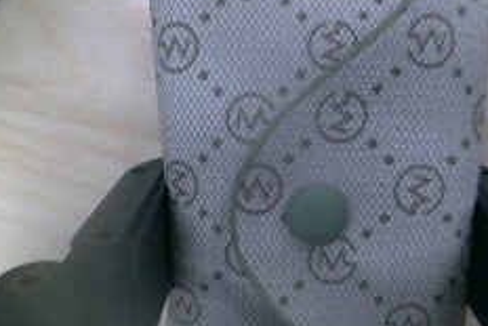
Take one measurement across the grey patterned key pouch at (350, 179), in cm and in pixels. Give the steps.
Actual size ~ 4.8 cm
Edges: (169, 185), (476, 175)
Size in pixels = sqrt((476 - 169)**2 + (185 - 175)**2) = 307 px
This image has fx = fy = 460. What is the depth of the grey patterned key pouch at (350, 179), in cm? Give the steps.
Distance = focal length * actual size / size in pixels = 460 * 4.8 / 307 = 7.2 cm
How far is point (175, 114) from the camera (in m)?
0.072
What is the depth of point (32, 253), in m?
0.117
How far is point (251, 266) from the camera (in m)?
0.070
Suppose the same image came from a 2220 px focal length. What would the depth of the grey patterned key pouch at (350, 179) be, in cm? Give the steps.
Distance = focal length * actual size / size in pixels = 2220 * 4.8 / 307 = 34.7 cm
